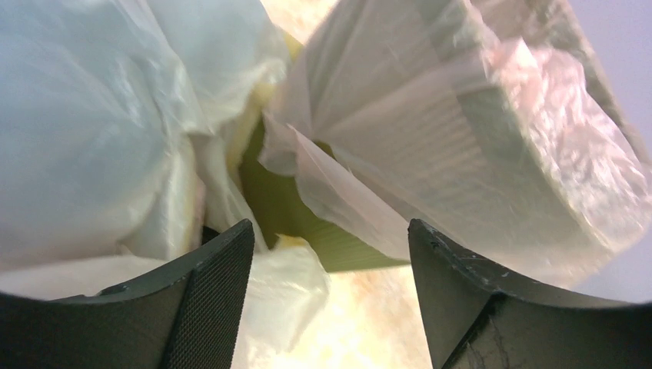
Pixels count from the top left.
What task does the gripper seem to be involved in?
It seems to be handling or picking up plastic bags.

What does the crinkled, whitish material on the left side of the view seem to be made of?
Thin plastic film

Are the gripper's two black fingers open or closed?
Open

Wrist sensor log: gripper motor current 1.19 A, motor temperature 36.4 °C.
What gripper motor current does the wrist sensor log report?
1.19 A

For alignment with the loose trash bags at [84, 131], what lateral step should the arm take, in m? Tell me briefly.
About 0.103 m left, I think.

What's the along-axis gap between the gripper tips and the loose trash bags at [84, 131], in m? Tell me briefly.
The loose trash bags at [84, 131] is 0.024 m ahead.

